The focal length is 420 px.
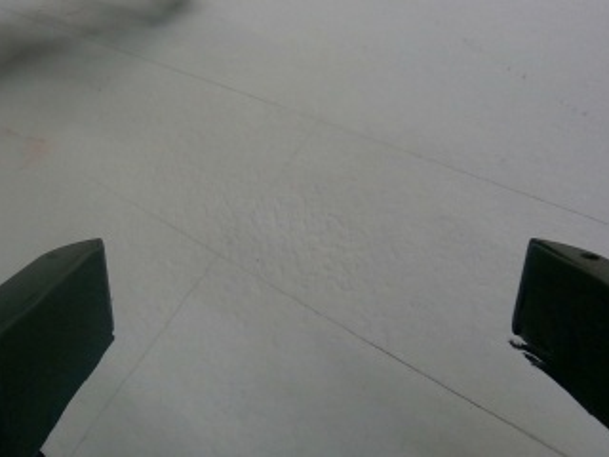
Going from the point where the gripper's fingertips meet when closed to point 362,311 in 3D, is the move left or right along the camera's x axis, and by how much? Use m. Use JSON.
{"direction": "right", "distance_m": 0.024}

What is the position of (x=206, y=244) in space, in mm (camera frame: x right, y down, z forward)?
(-49, 8, 201)

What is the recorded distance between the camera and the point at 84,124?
253 millimetres

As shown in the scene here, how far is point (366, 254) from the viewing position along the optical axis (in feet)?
0.62

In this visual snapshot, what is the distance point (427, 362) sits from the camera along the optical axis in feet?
0.54

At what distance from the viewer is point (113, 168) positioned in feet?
0.76

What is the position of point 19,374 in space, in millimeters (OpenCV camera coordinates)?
(-43, 22, 59)

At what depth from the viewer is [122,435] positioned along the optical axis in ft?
0.54

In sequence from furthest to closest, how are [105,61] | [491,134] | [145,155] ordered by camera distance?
1. [105,61]
2. [145,155]
3. [491,134]

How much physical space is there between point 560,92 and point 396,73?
8.3 centimetres

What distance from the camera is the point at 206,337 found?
17.9 centimetres

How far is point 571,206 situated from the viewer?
0.19 meters

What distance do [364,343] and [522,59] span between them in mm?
179

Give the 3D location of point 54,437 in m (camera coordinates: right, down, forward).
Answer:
(-0.105, 0.088, 0.165)

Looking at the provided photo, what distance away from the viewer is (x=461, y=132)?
0.21 m

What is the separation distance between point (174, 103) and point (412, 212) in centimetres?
15.8

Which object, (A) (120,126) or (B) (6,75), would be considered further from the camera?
(B) (6,75)

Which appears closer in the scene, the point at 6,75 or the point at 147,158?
the point at 147,158

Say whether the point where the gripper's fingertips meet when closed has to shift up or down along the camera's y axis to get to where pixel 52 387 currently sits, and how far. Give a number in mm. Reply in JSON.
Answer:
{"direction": "down", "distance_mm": 20}

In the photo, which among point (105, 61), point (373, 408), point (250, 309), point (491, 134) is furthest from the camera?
point (105, 61)

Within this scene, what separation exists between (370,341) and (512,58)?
7.00 inches

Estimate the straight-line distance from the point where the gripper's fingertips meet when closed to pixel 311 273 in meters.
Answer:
0.08

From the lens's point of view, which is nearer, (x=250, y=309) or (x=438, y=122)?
(x=250, y=309)

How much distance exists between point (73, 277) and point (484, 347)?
0.15 metres

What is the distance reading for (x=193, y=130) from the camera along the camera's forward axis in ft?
0.79

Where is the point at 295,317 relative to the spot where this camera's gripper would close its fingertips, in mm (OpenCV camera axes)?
(-4, 32, 66)

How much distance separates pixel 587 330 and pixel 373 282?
0.10 m
